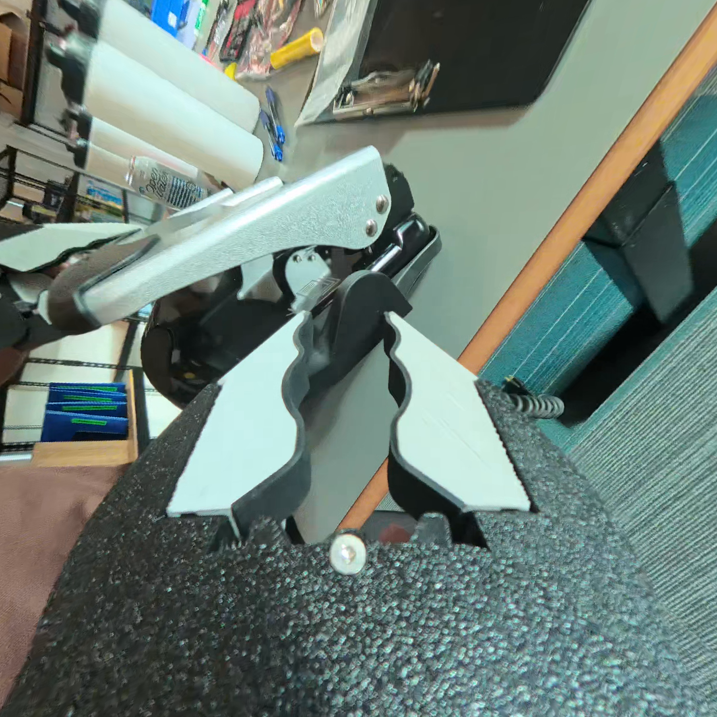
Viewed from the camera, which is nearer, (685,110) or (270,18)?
(270,18)

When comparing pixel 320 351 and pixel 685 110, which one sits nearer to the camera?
pixel 320 351

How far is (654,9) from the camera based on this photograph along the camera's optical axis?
0.137m

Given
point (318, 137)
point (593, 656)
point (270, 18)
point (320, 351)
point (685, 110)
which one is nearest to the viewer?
point (593, 656)

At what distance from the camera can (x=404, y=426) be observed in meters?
0.081

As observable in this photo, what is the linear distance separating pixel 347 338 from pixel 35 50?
21.494 feet

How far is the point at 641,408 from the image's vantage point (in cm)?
72.3

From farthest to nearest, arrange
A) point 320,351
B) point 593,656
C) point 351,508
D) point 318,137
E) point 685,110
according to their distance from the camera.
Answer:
point 685,110 → point 318,137 → point 351,508 → point 320,351 → point 593,656

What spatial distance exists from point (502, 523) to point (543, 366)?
3.068 feet

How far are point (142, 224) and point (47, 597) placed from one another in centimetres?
556.7

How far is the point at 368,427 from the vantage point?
0.745ft

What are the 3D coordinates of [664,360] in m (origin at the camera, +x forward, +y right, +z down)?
(0.704, 0.657, 0.003)

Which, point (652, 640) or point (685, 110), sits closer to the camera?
point (652, 640)

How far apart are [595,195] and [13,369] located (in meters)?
0.528

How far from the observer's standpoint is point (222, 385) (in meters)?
0.093

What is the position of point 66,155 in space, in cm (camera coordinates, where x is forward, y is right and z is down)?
(439.4, -417.8, -290.3)

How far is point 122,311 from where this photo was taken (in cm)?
11.6

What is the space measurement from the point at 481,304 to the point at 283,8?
0.524 metres

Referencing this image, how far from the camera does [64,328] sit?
115 millimetres

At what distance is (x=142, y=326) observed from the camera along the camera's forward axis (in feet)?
7.181

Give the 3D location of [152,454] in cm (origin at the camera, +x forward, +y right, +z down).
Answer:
(7.2, -4.6, 2.2)

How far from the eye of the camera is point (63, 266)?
0.867 feet

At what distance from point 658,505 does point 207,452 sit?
37.13 inches
